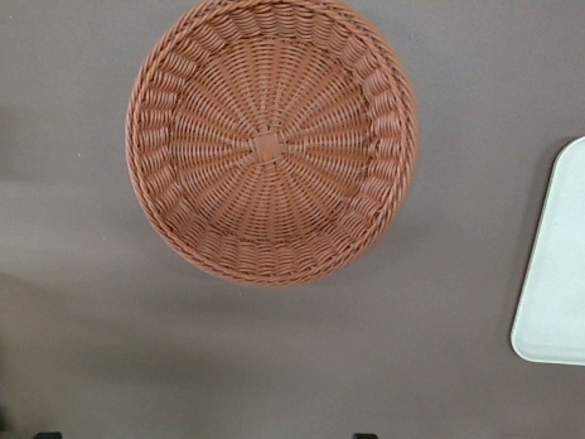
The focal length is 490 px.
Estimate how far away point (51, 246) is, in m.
0.601
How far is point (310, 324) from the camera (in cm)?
60.9
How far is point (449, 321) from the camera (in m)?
0.595
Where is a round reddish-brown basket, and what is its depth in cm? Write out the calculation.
Position in the image: (271, 114)
Endpoints: (126, 135), (416, 135)
Size in pixels = 416 - 126 = 290 px
Physical size: about 28.6 cm
Distance = focal length * physical size / size in pixels = 490 * 28.6 / 290 = 48.3 cm
